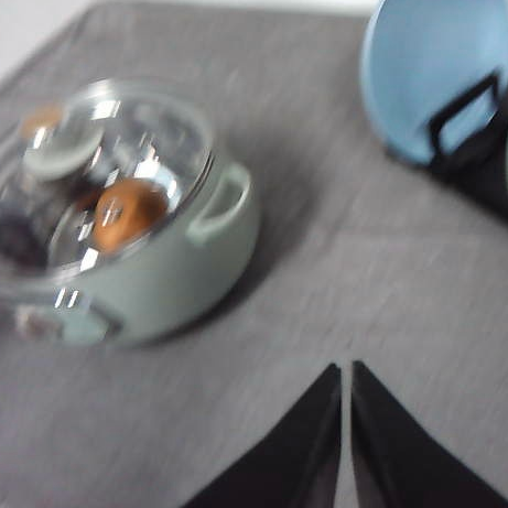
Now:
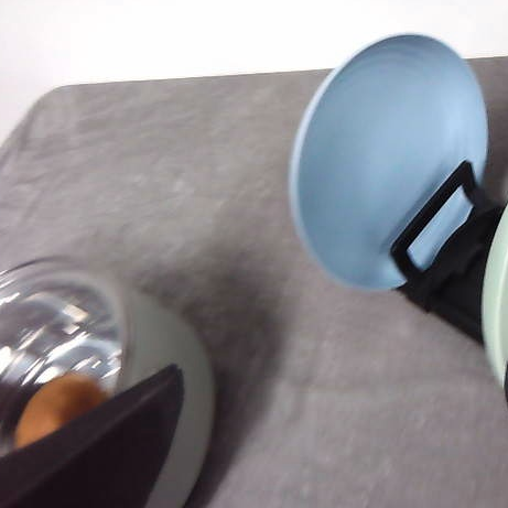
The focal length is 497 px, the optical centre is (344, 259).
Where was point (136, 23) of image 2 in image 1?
out of view
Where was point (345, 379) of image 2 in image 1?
[370, 227]
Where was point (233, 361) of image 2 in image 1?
[273, 208]
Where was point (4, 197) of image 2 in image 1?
[58, 69]
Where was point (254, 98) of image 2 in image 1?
[308, 22]
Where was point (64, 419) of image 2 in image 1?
[143, 201]
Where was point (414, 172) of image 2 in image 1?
[456, 71]
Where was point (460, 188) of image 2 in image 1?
[489, 90]
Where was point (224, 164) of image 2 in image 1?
[276, 67]
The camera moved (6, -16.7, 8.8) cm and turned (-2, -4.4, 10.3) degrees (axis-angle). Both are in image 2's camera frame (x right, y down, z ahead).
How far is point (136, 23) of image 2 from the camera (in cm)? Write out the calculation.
In image 1: out of view, so can't triangulate
Estimated depth ≈ 71.5 cm
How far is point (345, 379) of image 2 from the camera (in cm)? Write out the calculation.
In image 1: (370, 227)
Lens distortion: small
With the camera's turn undone = (370, 227) rotated by (2, 4.4, -10.3) degrees = (401, 202)
Disparity in y = 202 - 379 = -177 px
Pixels from centre = 202 - 259 = -57 px
Depth = (focal length · move down - pixels from centre · move ahead) / disparity = (497 · (-16.7) - (-57) · 8.8) / (-177) = (-8299.9 - (-501.6)) / (-177) = -7798.3 / (-177) = 44.1 cm
